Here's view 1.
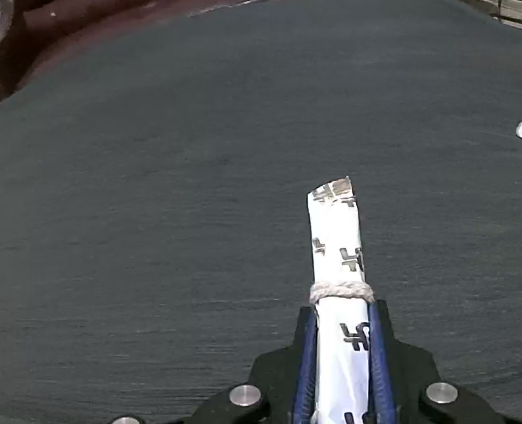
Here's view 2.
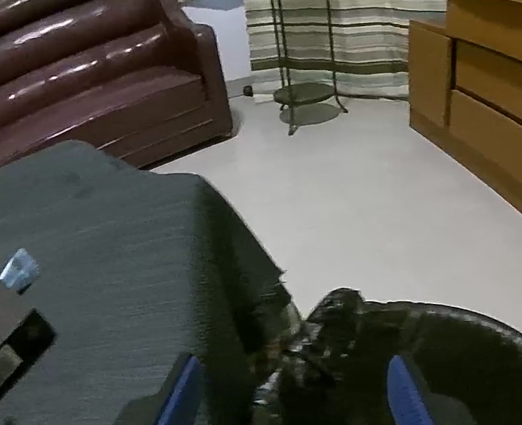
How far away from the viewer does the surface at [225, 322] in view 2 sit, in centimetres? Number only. 22.2
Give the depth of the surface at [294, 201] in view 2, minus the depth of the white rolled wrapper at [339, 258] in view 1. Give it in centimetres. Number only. 116.4
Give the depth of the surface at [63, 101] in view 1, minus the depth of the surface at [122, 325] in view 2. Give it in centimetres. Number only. 14.9
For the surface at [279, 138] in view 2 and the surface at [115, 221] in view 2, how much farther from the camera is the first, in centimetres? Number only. 139.6
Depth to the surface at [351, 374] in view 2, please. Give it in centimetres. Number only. 27.7
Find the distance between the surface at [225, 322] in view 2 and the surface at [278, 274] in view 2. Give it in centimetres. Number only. 14.1
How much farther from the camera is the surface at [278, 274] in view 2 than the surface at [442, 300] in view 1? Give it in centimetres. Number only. 23.4
